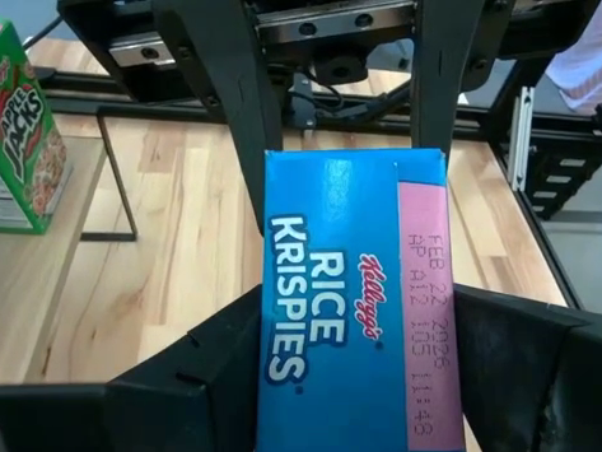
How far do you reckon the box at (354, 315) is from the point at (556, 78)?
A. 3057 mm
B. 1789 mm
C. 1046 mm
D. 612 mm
A
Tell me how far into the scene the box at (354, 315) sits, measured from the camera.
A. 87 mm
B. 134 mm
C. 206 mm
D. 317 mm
A
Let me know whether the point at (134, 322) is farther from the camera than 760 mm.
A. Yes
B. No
B
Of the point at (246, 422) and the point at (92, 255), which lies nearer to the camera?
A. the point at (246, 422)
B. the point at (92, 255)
A
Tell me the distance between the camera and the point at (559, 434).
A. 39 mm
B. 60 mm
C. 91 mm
B
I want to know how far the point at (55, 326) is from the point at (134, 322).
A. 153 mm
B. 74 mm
B
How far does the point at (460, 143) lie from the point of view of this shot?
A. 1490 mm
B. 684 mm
B
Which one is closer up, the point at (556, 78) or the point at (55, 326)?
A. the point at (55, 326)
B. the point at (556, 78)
A
